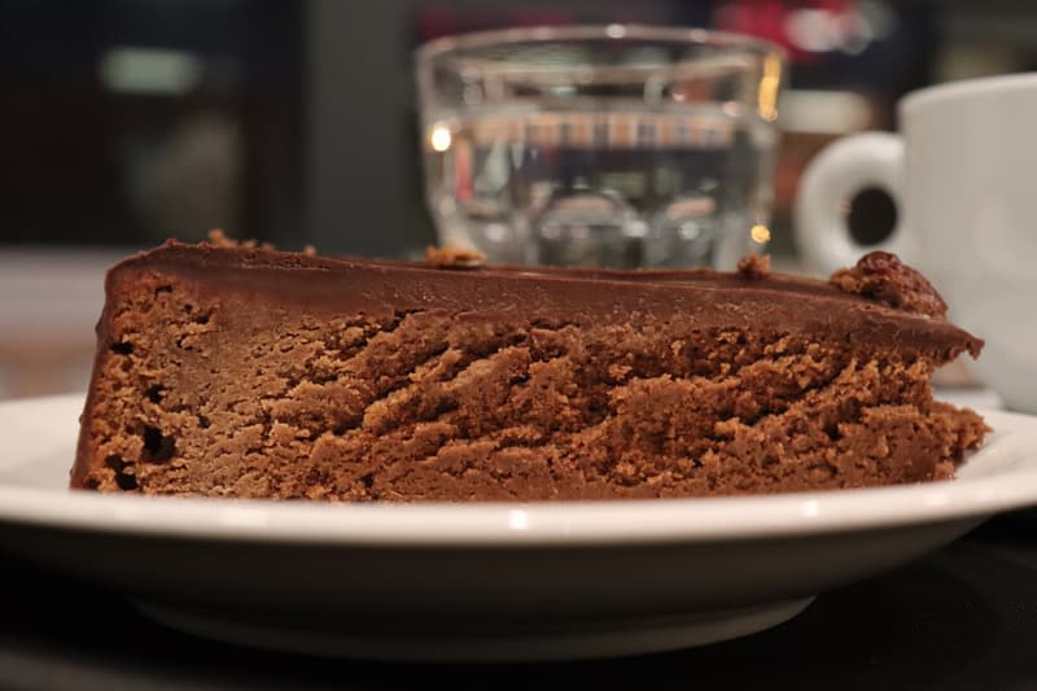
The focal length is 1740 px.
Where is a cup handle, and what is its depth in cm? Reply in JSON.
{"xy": [835, 197], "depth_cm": 35.3}
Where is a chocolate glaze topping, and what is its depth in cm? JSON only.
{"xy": [581, 293], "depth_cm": 23.9}
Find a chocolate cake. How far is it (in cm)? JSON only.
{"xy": [512, 379], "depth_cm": 24.1}
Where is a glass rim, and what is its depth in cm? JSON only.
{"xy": [593, 34], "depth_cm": 35.8}
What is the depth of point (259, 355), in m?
0.239
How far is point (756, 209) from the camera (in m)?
0.367
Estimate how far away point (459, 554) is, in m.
0.182
